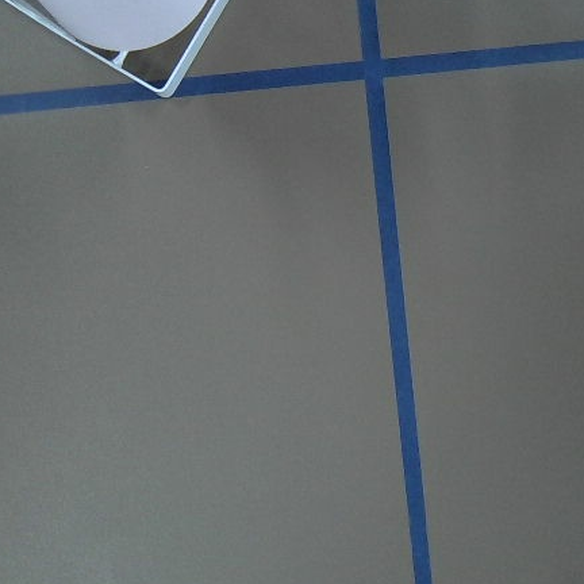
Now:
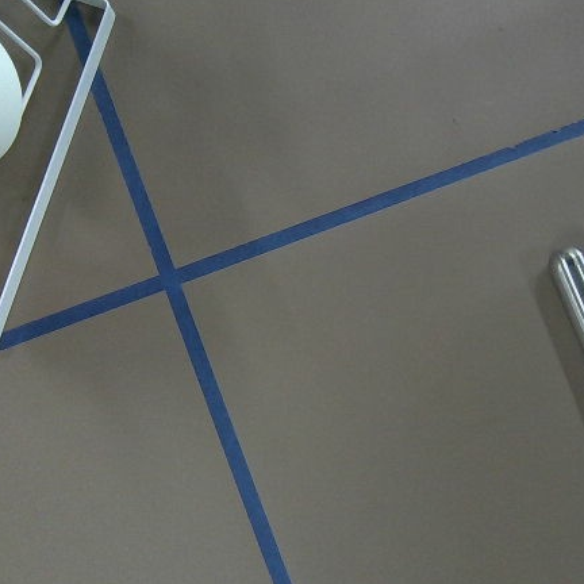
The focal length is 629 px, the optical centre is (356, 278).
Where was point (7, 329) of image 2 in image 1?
[189, 75]
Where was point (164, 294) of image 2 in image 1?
[362, 83]
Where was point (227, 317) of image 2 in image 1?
[423, 127]
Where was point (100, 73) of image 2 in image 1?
out of view
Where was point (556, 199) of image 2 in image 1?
out of view
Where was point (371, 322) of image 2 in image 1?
[573, 177]
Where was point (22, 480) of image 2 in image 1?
[171, 239]
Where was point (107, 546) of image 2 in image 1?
[242, 330]
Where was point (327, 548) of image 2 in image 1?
[461, 395]
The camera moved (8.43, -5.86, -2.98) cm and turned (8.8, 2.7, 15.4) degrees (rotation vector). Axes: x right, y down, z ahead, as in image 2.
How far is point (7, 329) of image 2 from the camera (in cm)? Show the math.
Match in image 1: (189, 75)
Lens distortion: small
Corrected for the turn = (189, 75) rotated by (-8.8, -2.7, -15.4) degrees = (128, 228)
Shift in x = 128 − 7 = 121 px
Pixels from centre = 128 − 356 = -228 px
Depth = (focal length × move right − pixels from centre × move ahead) / shift = (629 × 8.43 − (-228) × (-2.98)) / 121 = (5302.47 − 679.44) / 121 = 4623.03 / 121 = 38.2 cm
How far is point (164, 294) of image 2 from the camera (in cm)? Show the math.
Match in image 1: (362, 83)
Lens distortion: small
Corrected for the turn = (362, 83) rotated by (-8.8, -2.7, -15.4) degrees = (295, 192)
Shift in x = 295 − 164 = 131 px
Pixels from centre = 295 − 356 = -61 px
Depth = (focal length × move right − pixels from centre × move ahead) / shift = (629 × 8.43 − (-61) × (-2.98)) / 131 = (5302.47 − 181.78) / 131 = 5120.69 / 131 = 39.1 cm
